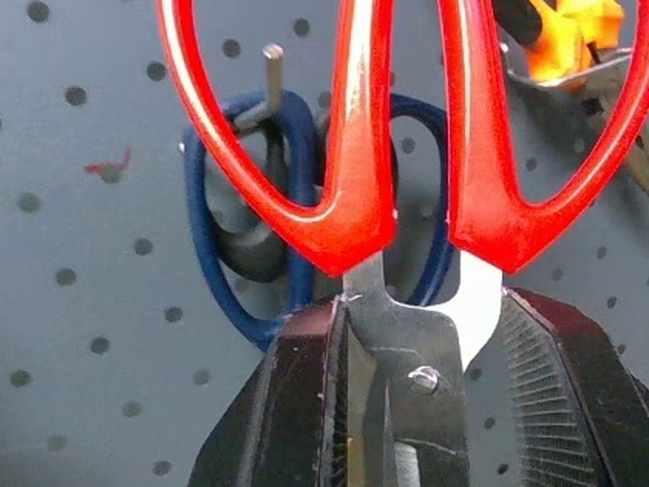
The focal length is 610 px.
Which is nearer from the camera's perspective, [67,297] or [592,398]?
[592,398]

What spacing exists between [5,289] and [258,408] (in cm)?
14.3

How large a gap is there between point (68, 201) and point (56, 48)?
0.04 m

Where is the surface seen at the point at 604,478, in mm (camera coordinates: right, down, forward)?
(29, 25, 61)

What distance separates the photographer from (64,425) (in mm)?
197

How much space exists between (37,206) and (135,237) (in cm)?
2.8

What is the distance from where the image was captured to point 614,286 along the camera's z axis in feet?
0.83

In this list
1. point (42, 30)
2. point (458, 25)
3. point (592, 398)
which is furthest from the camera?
point (42, 30)

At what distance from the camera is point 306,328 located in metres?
0.09

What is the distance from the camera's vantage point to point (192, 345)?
20.4 centimetres

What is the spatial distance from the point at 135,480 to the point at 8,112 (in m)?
0.12

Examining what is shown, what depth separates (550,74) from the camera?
0.696ft

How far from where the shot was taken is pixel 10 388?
19.1 cm

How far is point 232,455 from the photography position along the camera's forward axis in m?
0.07

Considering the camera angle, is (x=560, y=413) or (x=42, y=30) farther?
(x=42, y=30)

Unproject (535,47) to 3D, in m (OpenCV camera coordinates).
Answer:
(0.074, -0.069, 0.210)

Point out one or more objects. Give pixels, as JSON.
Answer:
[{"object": "hook", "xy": [272, 68]}]

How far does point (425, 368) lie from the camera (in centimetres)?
9.7
